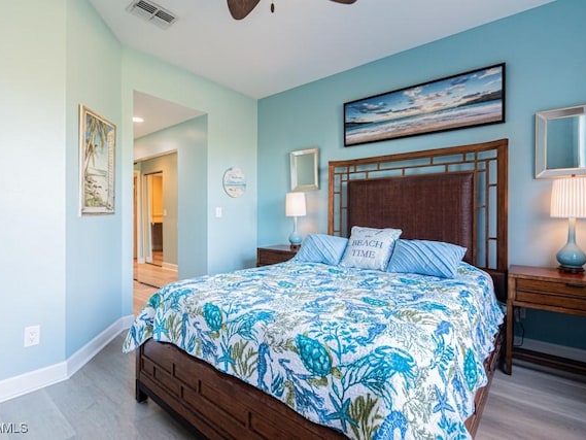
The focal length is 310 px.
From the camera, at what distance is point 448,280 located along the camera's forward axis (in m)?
2.04

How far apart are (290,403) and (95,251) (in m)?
2.26

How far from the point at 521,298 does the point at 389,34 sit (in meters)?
2.42

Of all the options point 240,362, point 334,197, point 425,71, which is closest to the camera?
point 240,362

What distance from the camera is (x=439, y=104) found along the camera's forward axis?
9.56ft

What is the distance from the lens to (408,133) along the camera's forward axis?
10.1ft

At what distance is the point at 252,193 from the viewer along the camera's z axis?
4412 millimetres

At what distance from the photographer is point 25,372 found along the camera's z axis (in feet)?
6.43

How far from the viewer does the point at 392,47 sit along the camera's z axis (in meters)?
3.06

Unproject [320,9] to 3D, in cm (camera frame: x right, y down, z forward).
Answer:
(22, -167, 247)

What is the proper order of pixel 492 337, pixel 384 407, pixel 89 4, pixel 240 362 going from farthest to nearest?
pixel 89 4, pixel 492 337, pixel 240 362, pixel 384 407

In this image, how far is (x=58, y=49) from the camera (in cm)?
208

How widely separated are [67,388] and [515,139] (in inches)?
149

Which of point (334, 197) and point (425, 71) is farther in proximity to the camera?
point (334, 197)

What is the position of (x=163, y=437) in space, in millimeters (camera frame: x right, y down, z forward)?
(-669, 1119, 1576)

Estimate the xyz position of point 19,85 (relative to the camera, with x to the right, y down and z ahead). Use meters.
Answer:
(-1.73, -0.85, 1.91)

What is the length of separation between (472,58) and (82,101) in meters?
3.27

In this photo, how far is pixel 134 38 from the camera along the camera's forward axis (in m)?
2.89

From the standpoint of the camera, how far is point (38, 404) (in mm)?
1828

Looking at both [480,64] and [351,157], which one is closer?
[480,64]

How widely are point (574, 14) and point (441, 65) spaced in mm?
911

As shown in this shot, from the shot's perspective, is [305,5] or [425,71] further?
[425,71]

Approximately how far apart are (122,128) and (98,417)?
97.5 inches
